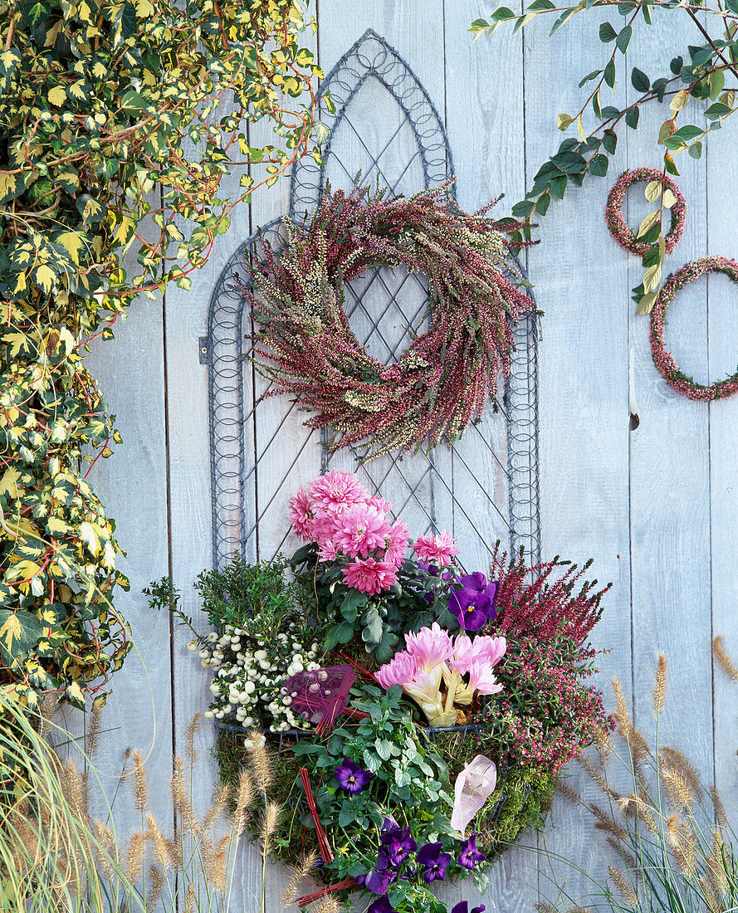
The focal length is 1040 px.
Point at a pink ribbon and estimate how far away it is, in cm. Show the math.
Position in the image: (472, 791)
Edges: (456, 829), (486, 758)
Span in the image = sqrt((486 - 456)^2 + (829 - 758)^2) = 77 px
Real span: about 8.1 cm
Depth = focal length * real span / span in the image = 1040 * 8.1 / 77 = 109.4 cm
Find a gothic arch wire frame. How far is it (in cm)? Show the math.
Position in the image: (233, 319)
Edges: (281, 545), (375, 34)
Span in the image = sqrt((375 - 281)^2 + (545 - 34)^2) = 520 px
Real span: about 62.1 cm
Depth = focal length * real span / span in the image = 1040 * 62.1 / 520 = 124.2 cm
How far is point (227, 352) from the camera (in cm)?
122.6
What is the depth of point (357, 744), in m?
1.057
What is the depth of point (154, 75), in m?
1.079
